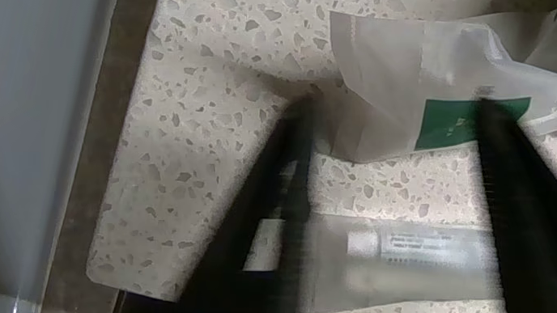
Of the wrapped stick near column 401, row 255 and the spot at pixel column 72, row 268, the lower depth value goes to the wrapped stick near column 401, row 255.
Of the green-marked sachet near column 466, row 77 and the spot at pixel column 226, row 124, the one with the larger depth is the spot at pixel column 226, row 124.
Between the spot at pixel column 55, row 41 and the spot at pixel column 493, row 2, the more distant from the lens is the spot at pixel column 55, row 41.
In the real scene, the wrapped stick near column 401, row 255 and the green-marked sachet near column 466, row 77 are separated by 3.1 inches, point to point.
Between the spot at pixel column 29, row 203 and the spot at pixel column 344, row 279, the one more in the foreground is the spot at pixel column 344, row 279.
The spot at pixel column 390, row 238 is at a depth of 7.0 inches.
